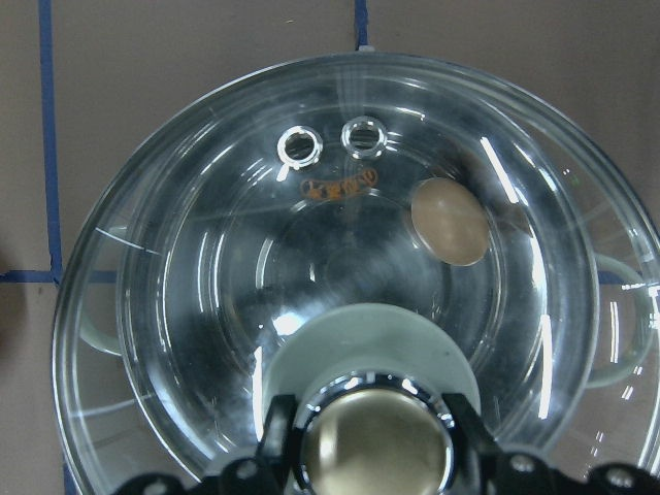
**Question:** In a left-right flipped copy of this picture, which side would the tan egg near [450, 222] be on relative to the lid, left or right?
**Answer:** Left

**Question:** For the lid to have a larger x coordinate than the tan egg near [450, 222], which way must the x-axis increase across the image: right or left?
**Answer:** Left

